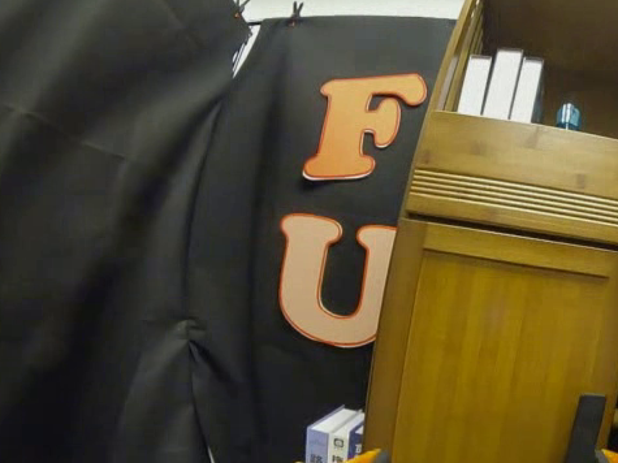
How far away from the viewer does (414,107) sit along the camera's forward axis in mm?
915

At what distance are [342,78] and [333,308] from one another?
2.138ft

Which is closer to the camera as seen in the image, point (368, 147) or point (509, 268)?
point (509, 268)

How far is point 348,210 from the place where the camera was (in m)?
0.928

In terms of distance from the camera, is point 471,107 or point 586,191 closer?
point 586,191

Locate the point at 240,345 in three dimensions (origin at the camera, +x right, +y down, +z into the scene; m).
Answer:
(-0.189, 0.306, 1.007)

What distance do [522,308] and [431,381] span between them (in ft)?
0.440

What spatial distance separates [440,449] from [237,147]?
2.983 ft

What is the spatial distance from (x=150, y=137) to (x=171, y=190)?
5.96 inches

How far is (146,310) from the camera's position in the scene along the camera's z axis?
2.946 feet

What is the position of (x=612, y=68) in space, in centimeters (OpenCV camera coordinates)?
(61.7, -43.8, 67.6)

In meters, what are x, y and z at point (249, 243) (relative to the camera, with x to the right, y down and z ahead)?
(-0.151, 0.032, 1.032)

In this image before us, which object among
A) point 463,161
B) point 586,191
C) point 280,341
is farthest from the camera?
point 280,341

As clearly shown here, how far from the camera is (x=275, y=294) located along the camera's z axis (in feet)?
3.240

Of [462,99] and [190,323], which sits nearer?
[462,99]

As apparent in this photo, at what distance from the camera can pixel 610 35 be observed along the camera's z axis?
602 mm

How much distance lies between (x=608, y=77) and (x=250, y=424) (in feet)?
4.325

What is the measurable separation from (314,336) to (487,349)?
58.1cm

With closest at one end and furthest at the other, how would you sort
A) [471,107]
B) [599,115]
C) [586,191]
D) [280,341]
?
[586,191] < [471,107] < [599,115] < [280,341]

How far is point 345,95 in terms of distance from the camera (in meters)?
1.009

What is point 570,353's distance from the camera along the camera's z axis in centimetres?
35.1

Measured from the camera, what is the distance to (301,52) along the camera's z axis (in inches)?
44.75

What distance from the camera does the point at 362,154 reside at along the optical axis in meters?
0.939
